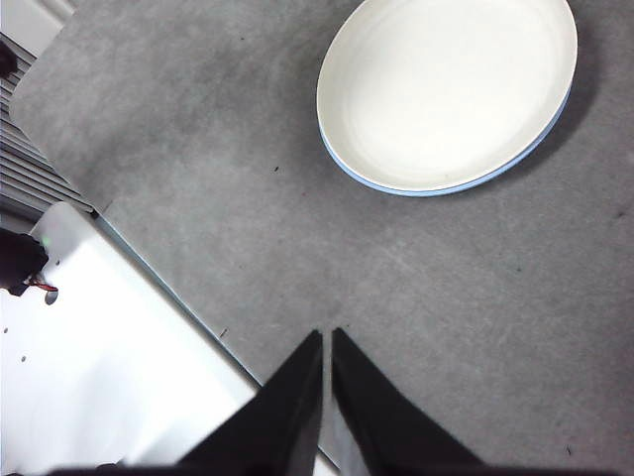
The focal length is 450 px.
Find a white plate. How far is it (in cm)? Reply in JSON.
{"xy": [439, 91], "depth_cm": 37.4}
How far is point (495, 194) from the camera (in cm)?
33.4
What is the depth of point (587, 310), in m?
0.286
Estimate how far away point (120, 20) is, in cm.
60.5
